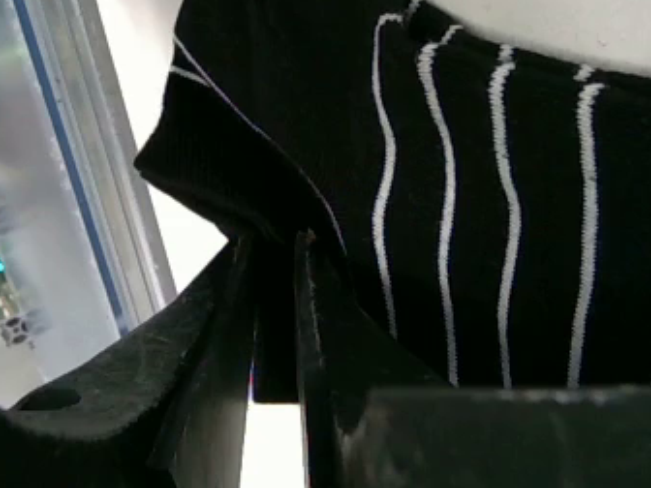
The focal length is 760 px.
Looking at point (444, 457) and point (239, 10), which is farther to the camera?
point (239, 10)

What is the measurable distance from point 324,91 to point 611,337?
0.057 metres

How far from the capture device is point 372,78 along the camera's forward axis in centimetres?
11.2

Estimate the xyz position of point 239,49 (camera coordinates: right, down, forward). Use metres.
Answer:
(-0.015, -0.035, 0.133)

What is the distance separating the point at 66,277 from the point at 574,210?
0.405 meters

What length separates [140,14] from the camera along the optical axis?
0.198 metres

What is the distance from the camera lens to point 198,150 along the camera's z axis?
0.500 feet

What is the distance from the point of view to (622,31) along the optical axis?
82 mm

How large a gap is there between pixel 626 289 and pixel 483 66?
32 mm

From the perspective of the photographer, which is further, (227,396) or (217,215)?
(217,215)

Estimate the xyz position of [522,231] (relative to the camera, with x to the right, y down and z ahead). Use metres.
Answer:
(0.025, -0.002, 0.098)

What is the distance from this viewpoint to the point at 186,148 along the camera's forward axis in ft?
0.501

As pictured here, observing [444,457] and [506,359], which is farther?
[506,359]

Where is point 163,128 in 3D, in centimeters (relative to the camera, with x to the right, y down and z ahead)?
(-3.3, -2.4, 15.5)

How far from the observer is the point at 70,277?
435 mm

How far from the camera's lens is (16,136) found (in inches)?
16.49

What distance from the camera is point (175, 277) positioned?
27.0 cm

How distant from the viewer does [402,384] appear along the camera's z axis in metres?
0.082

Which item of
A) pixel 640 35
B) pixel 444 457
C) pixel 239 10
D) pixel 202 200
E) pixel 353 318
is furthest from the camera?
pixel 202 200

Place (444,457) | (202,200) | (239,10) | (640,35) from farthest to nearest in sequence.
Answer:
(202,200), (239,10), (640,35), (444,457)

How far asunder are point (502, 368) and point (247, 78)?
6.6 centimetres

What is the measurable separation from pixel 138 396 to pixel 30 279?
0.602 metres

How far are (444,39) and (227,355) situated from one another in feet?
0.177
